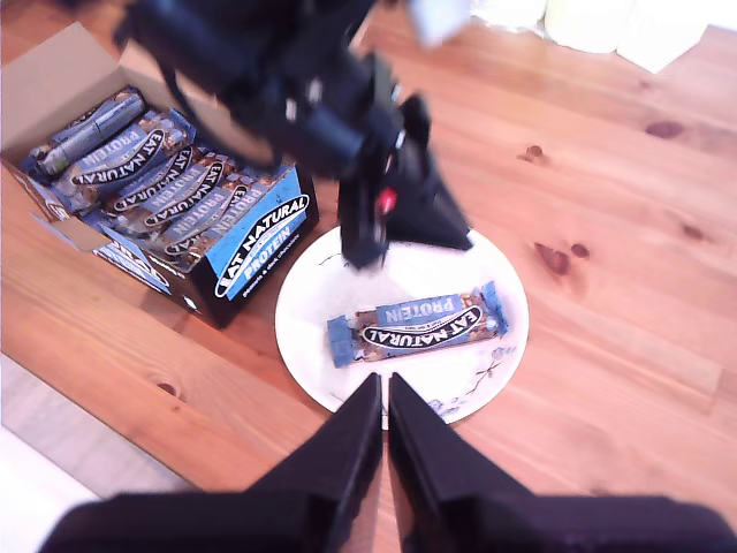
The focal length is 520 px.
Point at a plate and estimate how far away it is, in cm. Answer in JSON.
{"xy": [449, 376], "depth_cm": 39.7}
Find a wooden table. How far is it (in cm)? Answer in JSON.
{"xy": [646, 207], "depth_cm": 49.3}
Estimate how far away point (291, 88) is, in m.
0.221
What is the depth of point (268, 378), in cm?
41.3
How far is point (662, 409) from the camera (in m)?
0.388
